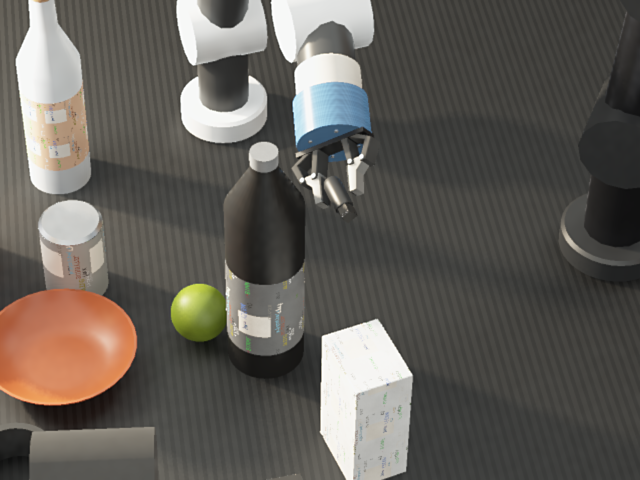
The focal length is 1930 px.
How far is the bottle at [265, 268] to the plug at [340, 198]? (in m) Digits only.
0.11

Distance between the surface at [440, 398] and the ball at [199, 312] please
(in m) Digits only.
0.29

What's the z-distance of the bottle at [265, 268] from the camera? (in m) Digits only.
2.08

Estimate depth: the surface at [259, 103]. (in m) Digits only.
2.49

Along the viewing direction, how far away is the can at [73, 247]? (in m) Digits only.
2.21

